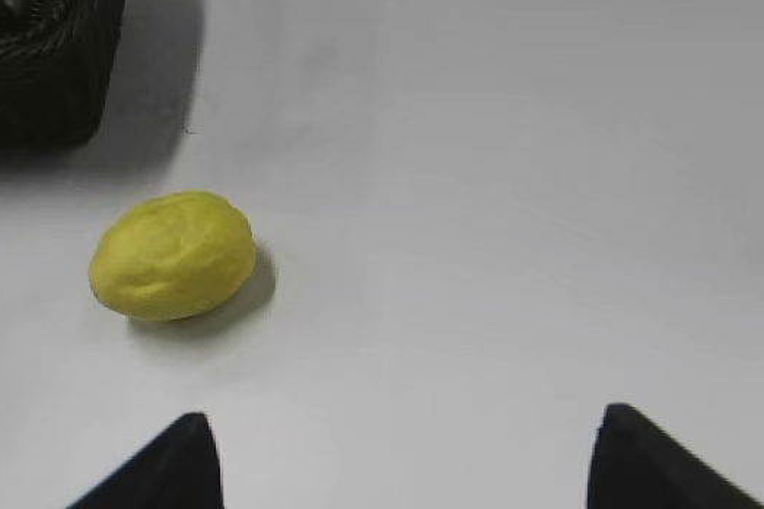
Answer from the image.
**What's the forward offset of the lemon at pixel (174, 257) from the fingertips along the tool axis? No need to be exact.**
Roughly 9in.

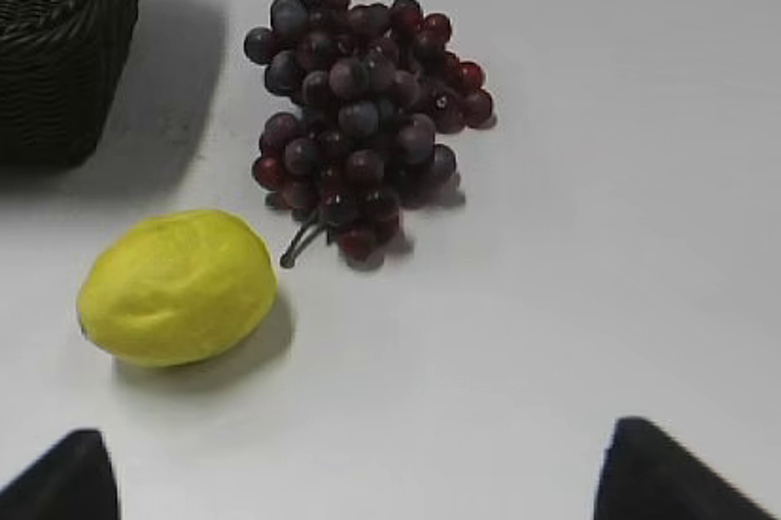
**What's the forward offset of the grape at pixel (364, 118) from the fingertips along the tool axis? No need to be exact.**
Roughly 12in.

